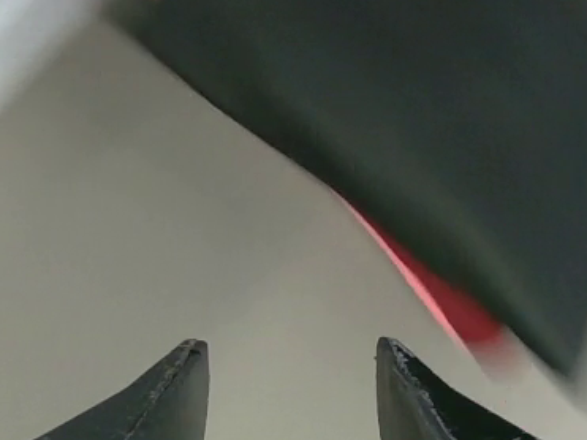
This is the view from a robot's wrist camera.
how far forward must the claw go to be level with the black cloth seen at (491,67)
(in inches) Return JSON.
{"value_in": 4.8}

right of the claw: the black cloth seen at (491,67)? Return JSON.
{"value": true}

